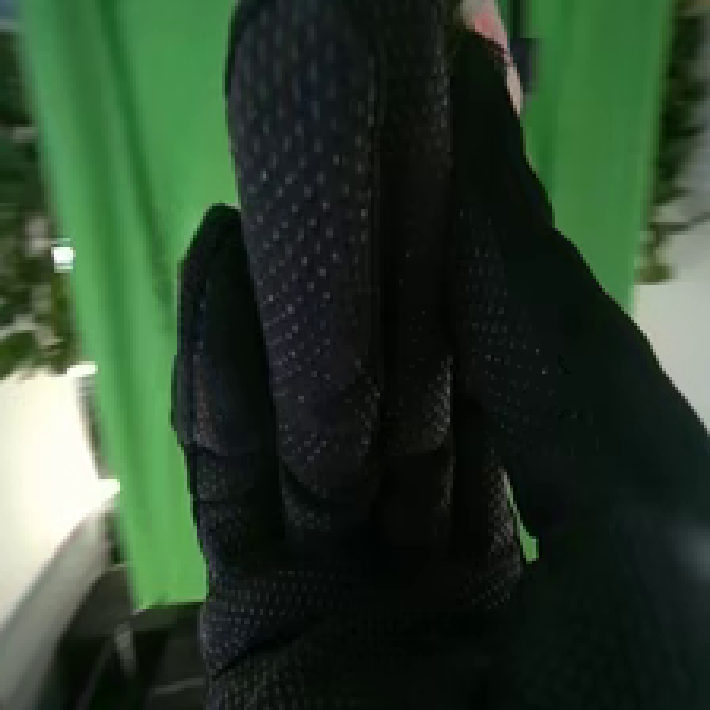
farther of pixel (61, 616) and pixel (572, 115): Pixel (61, 616)
